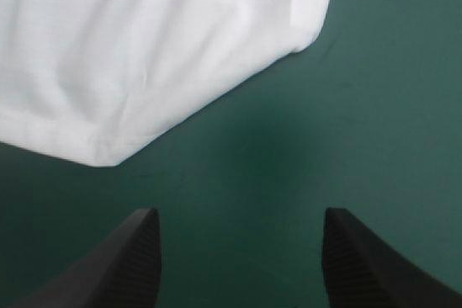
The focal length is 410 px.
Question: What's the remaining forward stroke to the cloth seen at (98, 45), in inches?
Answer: 6.3 inches.

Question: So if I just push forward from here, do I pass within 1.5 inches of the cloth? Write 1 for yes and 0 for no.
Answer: 0

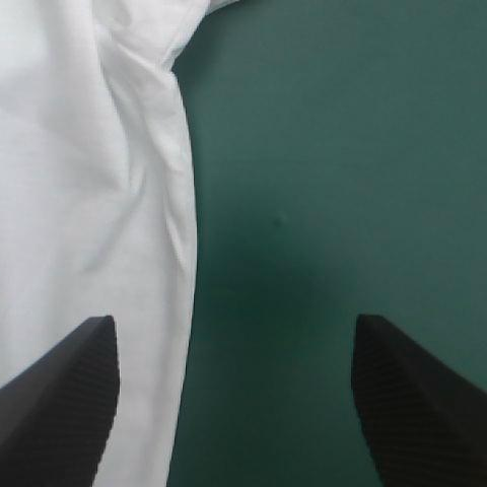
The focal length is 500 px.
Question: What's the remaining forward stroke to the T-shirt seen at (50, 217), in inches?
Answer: 4.0 inches.

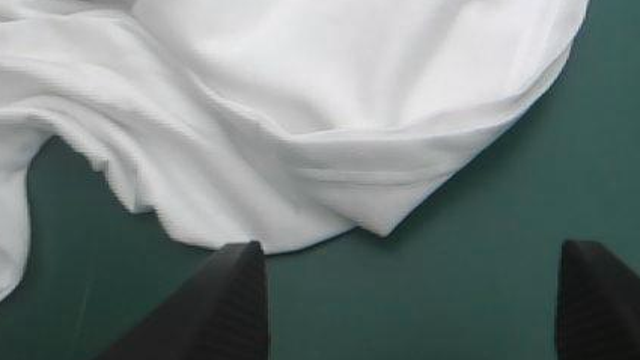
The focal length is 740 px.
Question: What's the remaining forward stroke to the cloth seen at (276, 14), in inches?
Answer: 8.0 inches.

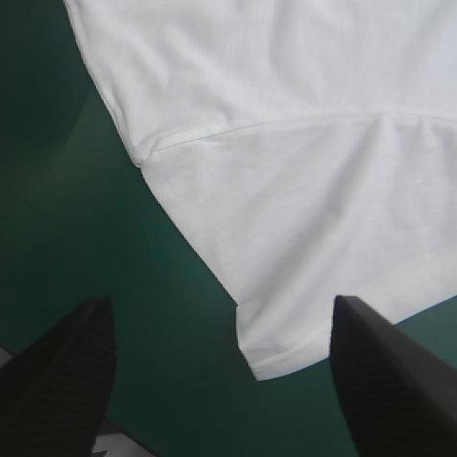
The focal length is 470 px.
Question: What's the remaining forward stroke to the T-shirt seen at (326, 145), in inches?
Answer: 7.3 inches.

